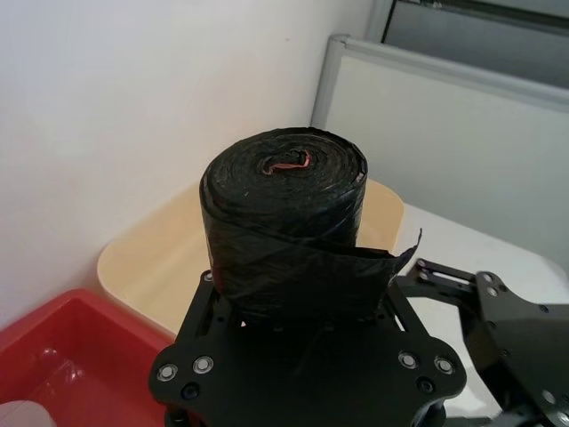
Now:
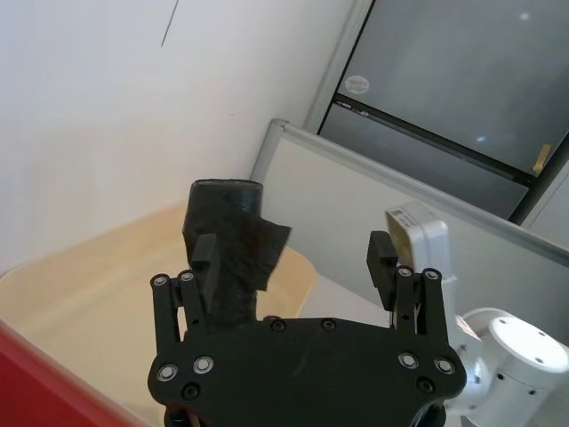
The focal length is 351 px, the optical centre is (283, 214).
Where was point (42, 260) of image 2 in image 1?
[129, 232]
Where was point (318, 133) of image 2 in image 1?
[383, 41]
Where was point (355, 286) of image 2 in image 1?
[445, 211]
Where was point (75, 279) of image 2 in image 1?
[162, 244]
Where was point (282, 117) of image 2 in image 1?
[341, 31]
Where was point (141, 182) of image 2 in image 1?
[205, 135]
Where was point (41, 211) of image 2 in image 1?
[116, 185]
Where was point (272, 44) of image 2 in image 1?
out of view
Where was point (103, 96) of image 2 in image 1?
[148, 46]
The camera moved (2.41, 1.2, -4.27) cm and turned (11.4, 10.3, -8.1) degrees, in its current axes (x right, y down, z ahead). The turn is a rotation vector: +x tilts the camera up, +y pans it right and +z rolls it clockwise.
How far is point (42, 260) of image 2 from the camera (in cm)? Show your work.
In image 1: (129, 232)
Lens distortion: small
Without the rotation = (129, 232) rotated by (-11.4, -10.3, 8.1) degrees = (34, 279)
Shift in y = 279 - 260 = 19 px
Pixels from centre = 279 - 214 = 65 px
Depth = (focal length · move down - pixels from centre · move ahead) / shift = (351 · 1.2 - 65 · (-4.27)) / 19 = (421.2 - (-277.55)) / 19 = 698.75 / 19 = 36.8 cm
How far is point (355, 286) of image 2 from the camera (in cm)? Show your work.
In image 1: (445, 211)
Lens distortion: small
Without the rotation = (445, 211) rotated by (-11.4, -10.3, 8.1) degrees = (371, 297)
Shift in x = 371 - 355 = 16 px
Pixels from centre = 371 - 283 = 88 px
Depth = (focal length · move right - pixels from centre · move ahead) / shift = (351 · 2.41 - 88 · (-4.27)) / 16 = (845.91 - (-375.76)) / 16 = 1221.67 / 16 = 76.4 cm
